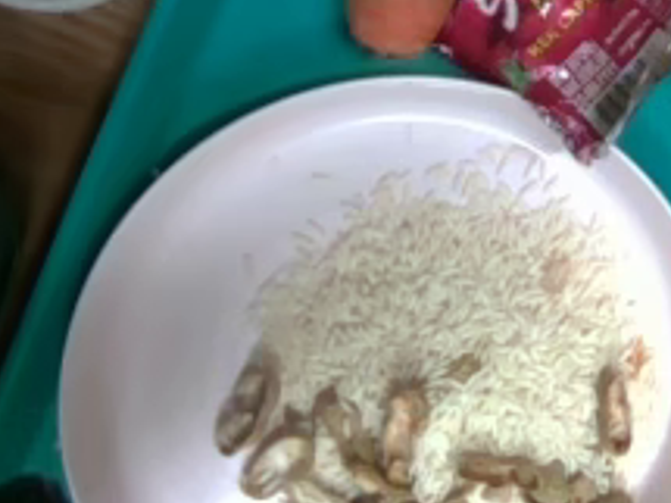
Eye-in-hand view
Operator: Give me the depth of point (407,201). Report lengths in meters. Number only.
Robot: 0.294
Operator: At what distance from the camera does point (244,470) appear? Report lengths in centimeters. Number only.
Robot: 31.1
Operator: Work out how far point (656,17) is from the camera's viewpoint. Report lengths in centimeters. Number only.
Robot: 25.6
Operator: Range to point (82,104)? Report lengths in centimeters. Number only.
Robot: 29.5
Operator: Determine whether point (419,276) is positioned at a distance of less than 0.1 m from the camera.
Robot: nope
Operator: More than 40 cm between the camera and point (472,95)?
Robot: nope
